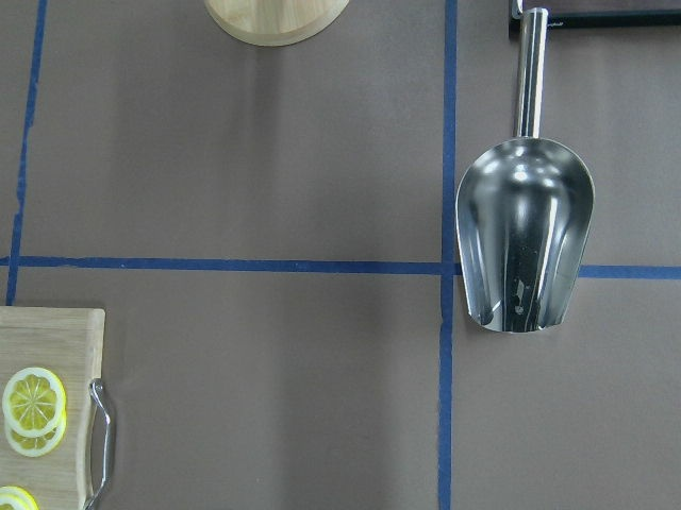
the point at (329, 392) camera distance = 16 inches
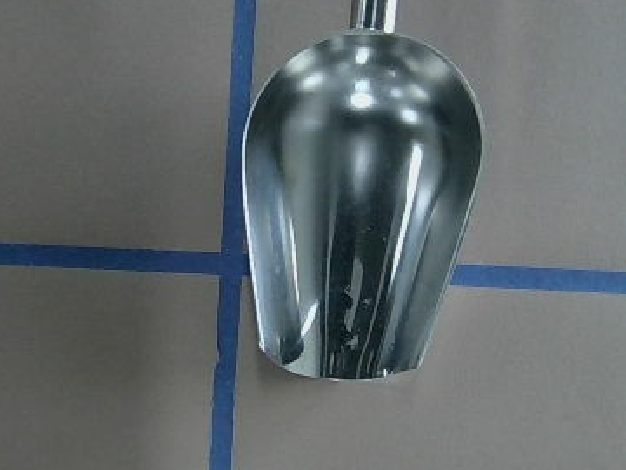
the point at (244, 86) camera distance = 15 inches
